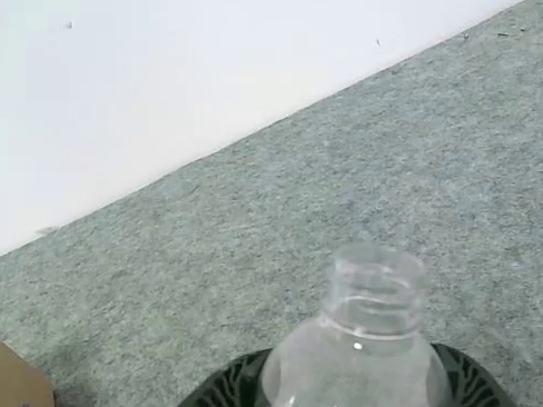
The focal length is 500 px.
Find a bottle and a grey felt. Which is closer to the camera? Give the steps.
Bottle: at (354, 395), depth ~ 11.1 cm
Grey felt: at (527, 158), depth ~ 29.0 cm
Comparison: 11.1 < 29.0
Closer: bottle
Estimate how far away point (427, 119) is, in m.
0.334
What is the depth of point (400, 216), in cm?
28.4
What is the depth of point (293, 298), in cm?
26.3
